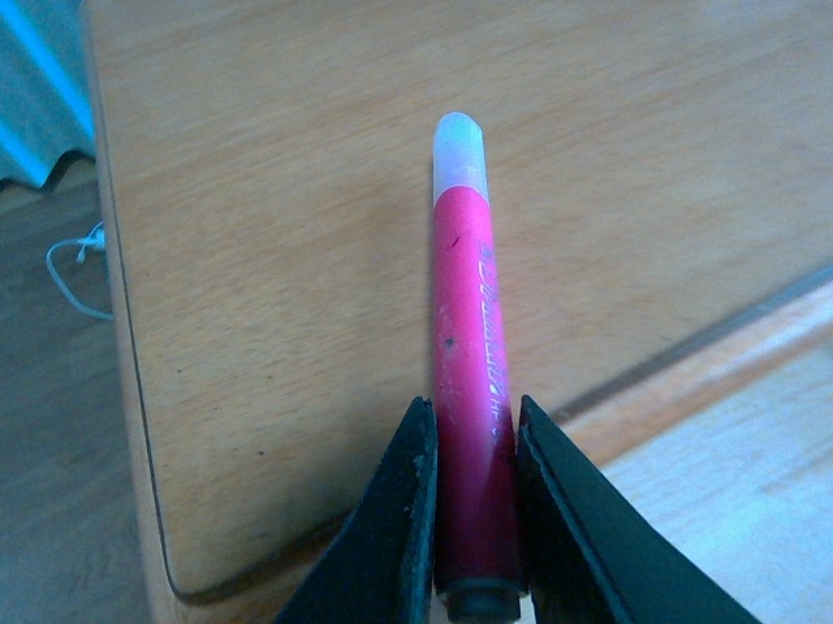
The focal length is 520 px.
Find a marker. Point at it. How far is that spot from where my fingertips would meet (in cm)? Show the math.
Where the fingertips would meet: at (469, 414), depth ≈ 10.2 cm
Marker: at (478, 579), depth ≈ 7.6 cm
Ahead = object depth - fingertip depth = 7.6 - 10.2 = -2.6 cm
Right of the fingertips ≈ -0.1 cm
Down from the fingertips ≈ 2.0 cm
Straight-line distance = √(ahead² + right² + down²) = √((-2.6)² + (-0.1)² + 2.0²) = 3.3 cm
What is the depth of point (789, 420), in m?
0.303
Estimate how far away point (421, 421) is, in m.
0.089
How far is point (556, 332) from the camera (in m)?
0.133
